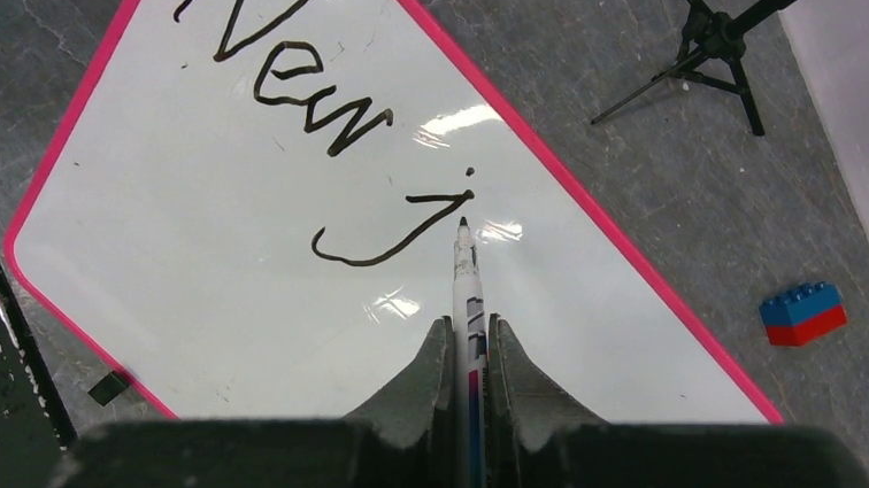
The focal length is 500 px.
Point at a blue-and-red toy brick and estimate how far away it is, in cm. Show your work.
Position in the image: (802, 312)
Edges: (767, 329), (840, 299)
Apparent size = √((840 - 767)² + (329 - 299)²) = 79 px
Actual size ≈ 7.2 cm
Depth = focal length × actual size / apparent size = 500 × 7.2 / 79 = 45.6 cm
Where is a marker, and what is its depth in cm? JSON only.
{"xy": [467, 277], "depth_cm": 16.2}
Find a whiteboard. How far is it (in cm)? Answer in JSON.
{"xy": [207, 162], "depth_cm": 23.3}
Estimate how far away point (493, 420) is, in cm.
7.4
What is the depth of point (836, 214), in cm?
51.2
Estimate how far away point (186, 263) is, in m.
0.257
